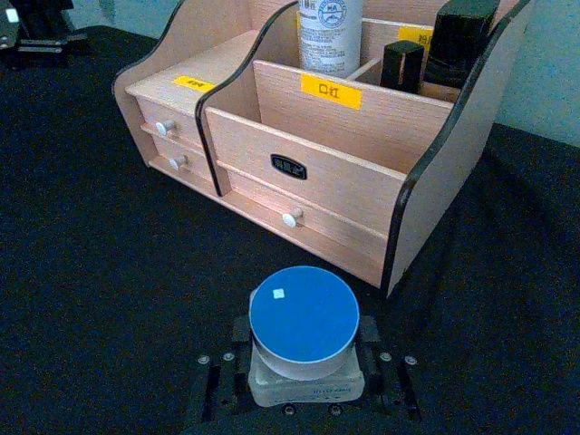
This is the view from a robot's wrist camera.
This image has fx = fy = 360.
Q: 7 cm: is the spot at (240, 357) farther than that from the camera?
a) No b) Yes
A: b
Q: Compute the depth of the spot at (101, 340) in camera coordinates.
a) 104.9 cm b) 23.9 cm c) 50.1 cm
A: b
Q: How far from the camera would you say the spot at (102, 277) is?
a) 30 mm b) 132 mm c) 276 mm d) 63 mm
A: c
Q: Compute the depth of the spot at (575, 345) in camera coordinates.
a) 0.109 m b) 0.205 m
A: b
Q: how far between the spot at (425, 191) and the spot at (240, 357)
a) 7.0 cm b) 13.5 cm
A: b
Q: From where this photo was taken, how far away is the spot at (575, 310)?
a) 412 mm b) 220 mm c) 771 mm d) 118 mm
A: b
